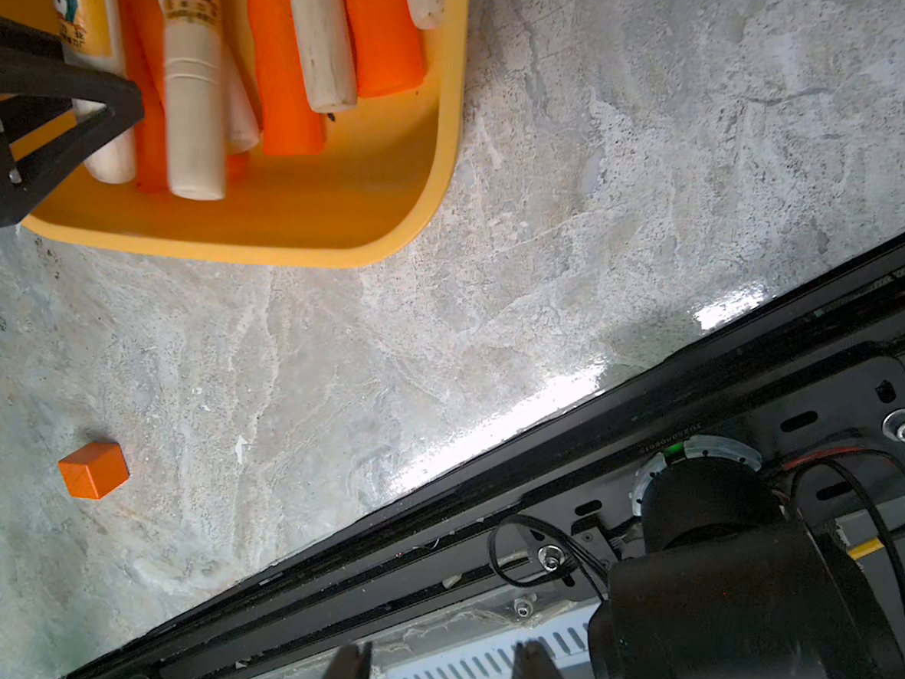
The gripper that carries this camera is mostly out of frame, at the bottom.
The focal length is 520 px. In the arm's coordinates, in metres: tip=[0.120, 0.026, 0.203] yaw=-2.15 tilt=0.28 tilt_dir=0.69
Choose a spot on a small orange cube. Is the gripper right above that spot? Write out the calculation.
Small orange cube: pixel (93, 470)
Spot straight below the gripper: (535, 332)
Offset right in the image ≈ -0.308 m
Offset up in the image ≈ -0.119 m
Image right, in the arm's axes = (cos(yaw), sin(yaw)) = (cos(-2.15), sin(-2.15)) = (-0.547, -0.837)
Image up, in the arm's axes = (-sin(yaw), cos(yaw)) = (0.837, -0.547)
Move = offset right × image right + offset up × image up = -0.308 × (-0.547, -0.837) + (-0.119) × (0.837, -0.547) = (0.069, 0.323) m
New position = tip + move = (0.120, 0.026) + (0.069, 0.323) = (0.189, 0.349) m
Length of the move = √(0.069² + 0.323²) = 0.330 m
Lined up (within 0.02 m)? 0.330 ≥ 0.02, so no
